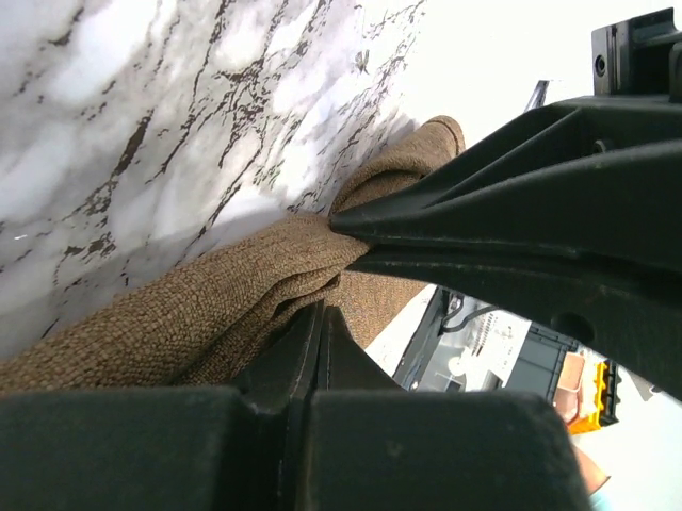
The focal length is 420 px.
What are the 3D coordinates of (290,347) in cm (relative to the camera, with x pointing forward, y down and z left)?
(9.9, 2.1, 1.3)

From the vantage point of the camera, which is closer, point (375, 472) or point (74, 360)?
point (375, 472)

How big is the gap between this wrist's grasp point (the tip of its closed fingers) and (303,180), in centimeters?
4.9

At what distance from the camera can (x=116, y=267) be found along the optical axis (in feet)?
0.261

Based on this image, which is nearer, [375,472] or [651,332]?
[375,472]

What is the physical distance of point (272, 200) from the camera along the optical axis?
117 mm

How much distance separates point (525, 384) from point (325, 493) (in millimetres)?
2627

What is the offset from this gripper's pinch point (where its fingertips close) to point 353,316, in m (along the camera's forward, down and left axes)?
(0.012, 0.003, -0.010)

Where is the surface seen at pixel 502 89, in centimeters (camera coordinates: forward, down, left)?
(36.4, -15.0, -13.9)

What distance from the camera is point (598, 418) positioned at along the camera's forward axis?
2.272 metres

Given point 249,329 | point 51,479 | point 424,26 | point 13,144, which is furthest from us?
point 424,26

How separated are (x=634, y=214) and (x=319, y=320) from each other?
0.081m

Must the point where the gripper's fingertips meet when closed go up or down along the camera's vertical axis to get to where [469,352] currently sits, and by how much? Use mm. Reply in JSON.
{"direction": "down", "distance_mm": 192}

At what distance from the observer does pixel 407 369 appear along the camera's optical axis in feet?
1.359

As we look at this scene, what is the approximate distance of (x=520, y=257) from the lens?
9.6cm

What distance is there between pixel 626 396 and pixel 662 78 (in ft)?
9.694

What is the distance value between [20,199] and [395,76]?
0.450ft

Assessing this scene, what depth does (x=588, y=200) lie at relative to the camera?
0.249ft

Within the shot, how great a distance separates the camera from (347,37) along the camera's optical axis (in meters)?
0.123

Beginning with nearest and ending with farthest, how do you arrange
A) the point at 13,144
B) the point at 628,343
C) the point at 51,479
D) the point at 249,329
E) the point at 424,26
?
the point at 51,479, the point at 13,144, the point at 628,343, the point at 249,329, the point at 424,26

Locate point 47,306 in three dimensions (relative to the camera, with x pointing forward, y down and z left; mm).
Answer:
(70, 8, 50)

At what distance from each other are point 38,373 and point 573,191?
0.319 feet

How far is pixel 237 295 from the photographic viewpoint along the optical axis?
0.097 metres

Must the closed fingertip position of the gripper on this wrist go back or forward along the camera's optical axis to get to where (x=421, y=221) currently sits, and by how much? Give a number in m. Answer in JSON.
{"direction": "back", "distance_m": 0.037}

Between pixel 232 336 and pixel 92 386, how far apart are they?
0.116 ft

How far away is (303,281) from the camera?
11.9 cm

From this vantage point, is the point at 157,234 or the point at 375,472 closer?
the point at 375,472
